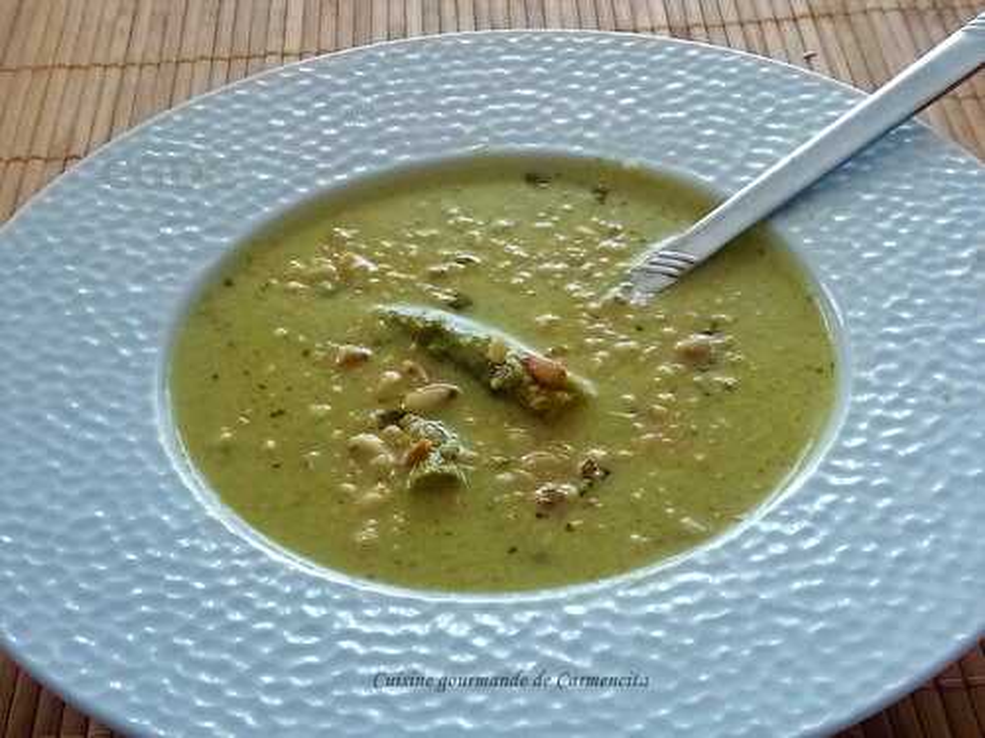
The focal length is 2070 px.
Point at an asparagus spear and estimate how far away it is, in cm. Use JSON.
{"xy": [493, 359], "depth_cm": 44.9}
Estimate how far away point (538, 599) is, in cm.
40.1
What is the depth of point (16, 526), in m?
0.416
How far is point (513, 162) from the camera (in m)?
0.511
